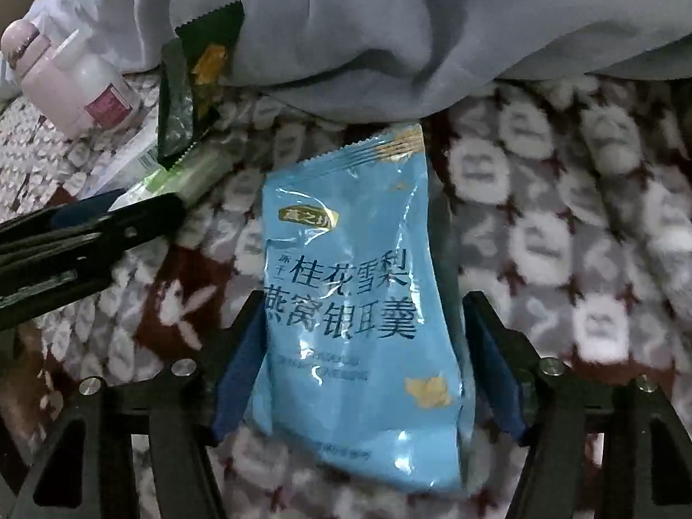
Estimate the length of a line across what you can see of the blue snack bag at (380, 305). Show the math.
True size: about 6.1 cm
Edges: (266, 299), (460, 310)
Size in pixels = sqrt((460 - 266)^2 + (310 - 299)^2) = 194 px
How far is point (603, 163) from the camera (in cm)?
11.0
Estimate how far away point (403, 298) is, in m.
0.097
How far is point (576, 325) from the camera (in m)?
0.100
